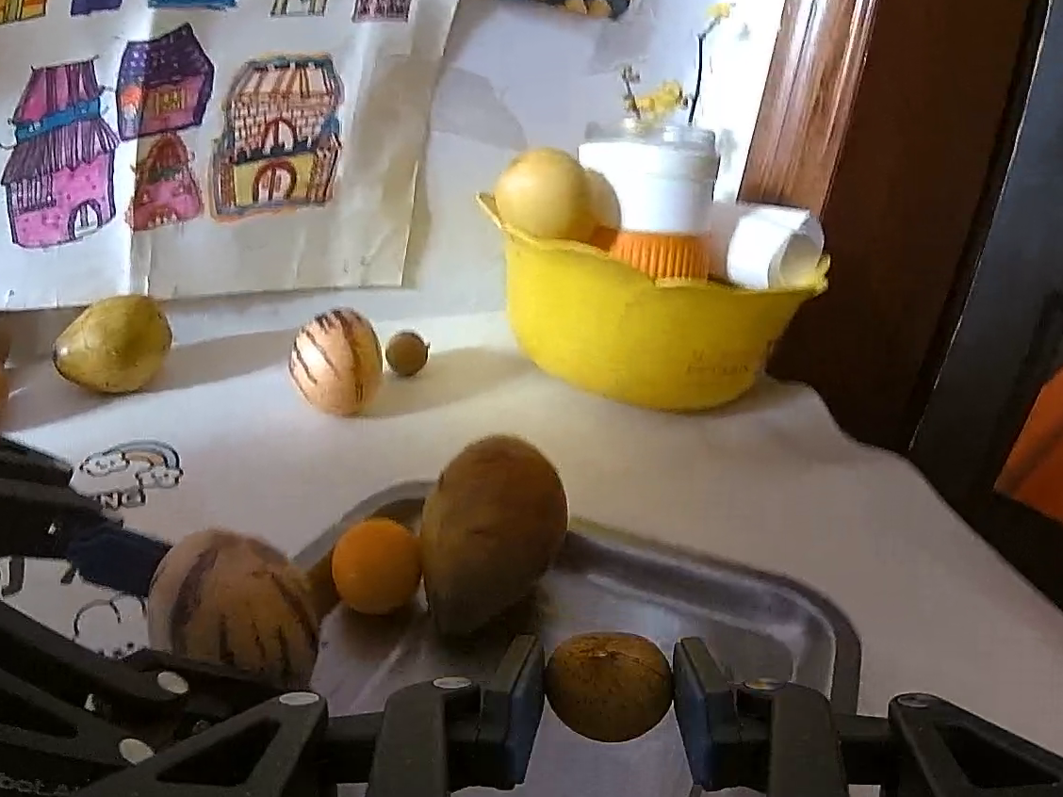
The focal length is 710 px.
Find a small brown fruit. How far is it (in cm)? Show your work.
Position in the image: (608, 685)
Edges: (608, 633), (608, 741)
Span in the image = 741 - 633 = 108 px
Actual span ≈ 2.3 cm
Depth = focal length * actual span / span in the image = 710 * 2.3 / 108 = 15.1 cm
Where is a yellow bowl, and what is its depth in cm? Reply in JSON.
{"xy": [665, 345], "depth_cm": 36.7}
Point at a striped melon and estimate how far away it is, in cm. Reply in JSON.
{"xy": [231, 600], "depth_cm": 15.2}
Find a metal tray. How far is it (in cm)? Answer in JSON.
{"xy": [765, 626], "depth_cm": 26.2}
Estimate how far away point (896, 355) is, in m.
0.584
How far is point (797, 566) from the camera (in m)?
0.319
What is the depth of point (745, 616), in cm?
26.5
